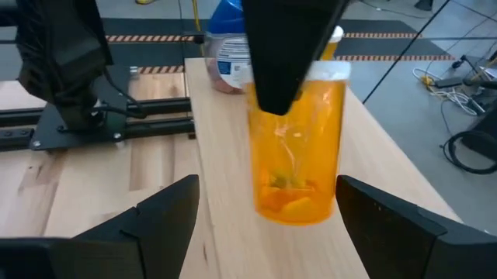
forward distance from fingertips along the tool axis to the orange medicine bottle @ <299, 147> ... 7 mm.
the orange medicine bottle @ <299, 147> lateral position vs fingertips ... 12 mm to the right.
Up/down (gripper camera) from the gripper axis to the orange medicine bottle @ <299, 147> ... Up.
